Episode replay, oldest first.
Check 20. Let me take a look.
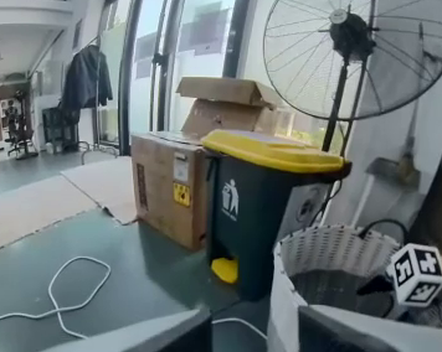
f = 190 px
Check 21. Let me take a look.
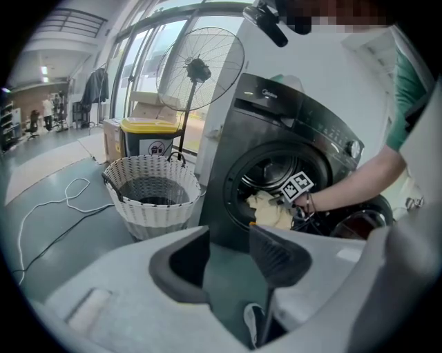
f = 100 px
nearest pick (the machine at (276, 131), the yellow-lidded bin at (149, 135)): the machine
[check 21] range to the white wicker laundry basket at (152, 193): 573 millimetres
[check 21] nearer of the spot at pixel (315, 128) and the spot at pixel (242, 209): the spot at pixel (315, 128)
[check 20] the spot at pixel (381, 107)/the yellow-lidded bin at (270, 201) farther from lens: the spot at pixel (381, 107)
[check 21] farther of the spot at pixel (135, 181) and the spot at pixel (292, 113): the spot at pixel (135, 181)
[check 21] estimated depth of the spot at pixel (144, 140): 507 millimetres
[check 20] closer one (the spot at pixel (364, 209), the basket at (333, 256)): the basket at (333, 256)
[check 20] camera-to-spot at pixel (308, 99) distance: 1031 millimetres
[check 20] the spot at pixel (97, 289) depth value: 547 millimetres
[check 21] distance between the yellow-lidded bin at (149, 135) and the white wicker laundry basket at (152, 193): 356 millimetres
